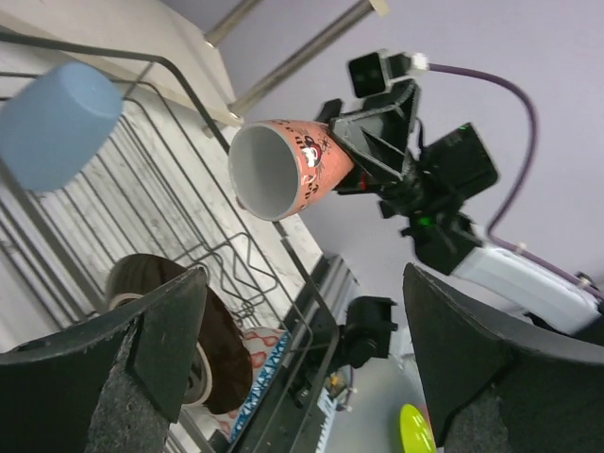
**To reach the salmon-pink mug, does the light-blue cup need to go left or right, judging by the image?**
right

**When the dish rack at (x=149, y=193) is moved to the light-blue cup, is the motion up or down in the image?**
up

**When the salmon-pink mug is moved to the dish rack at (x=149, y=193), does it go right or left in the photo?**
left

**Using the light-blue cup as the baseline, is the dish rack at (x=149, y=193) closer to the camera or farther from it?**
farther

